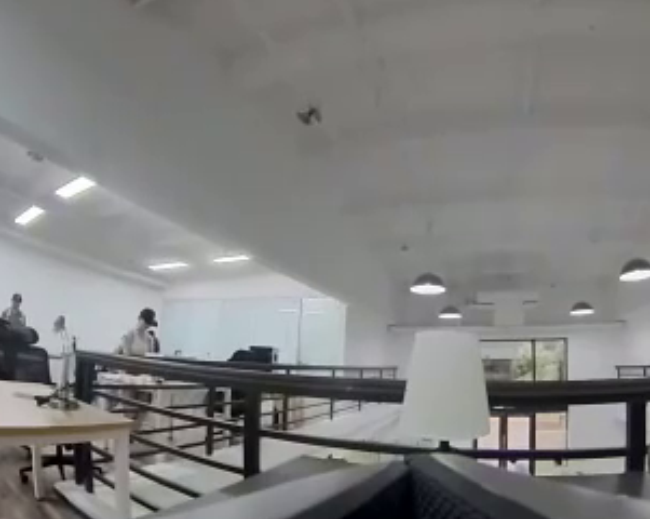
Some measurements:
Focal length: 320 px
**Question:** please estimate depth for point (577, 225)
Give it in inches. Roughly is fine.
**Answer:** About 170 in

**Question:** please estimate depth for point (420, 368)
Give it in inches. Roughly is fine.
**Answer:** About 23 in

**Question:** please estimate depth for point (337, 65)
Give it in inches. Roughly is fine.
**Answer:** About 112 in

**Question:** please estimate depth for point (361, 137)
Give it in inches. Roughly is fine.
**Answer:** About 147 in

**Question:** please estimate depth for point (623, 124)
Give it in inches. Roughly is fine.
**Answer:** About 100 in

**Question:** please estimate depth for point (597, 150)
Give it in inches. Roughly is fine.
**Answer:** About 118 in

